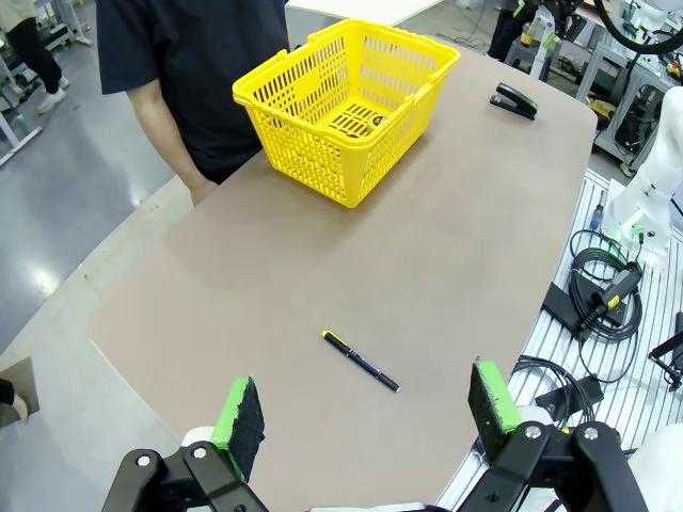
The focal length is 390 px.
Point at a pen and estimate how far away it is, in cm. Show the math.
Pixel: (361, 360)
Edge pixels: (323, 332), (397, 390)
Apparent size = sqrt((397 - 323)**2 + (390 - 332)**2) = 94 px
Actual size ~ 13.2 cm
Distance from the camera = focal length * actual size / apparent size = 390 * 13.2 / 94 = 54.8 cm
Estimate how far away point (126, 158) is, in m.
2.074
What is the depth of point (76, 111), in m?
2.411
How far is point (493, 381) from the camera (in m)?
0.116
